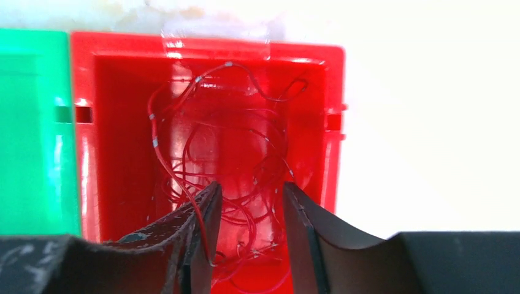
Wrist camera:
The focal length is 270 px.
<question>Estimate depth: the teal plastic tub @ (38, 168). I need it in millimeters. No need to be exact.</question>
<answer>188</answer>
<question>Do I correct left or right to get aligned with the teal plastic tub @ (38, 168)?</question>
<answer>left</answer>
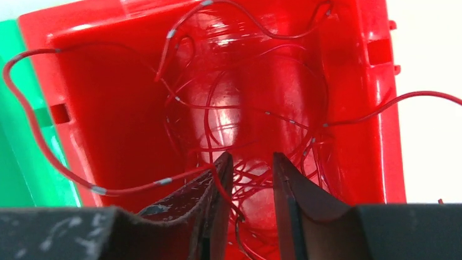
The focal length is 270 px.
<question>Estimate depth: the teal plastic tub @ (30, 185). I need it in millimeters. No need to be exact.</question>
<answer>191</answer>
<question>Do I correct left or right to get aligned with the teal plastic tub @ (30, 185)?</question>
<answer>left</answer>
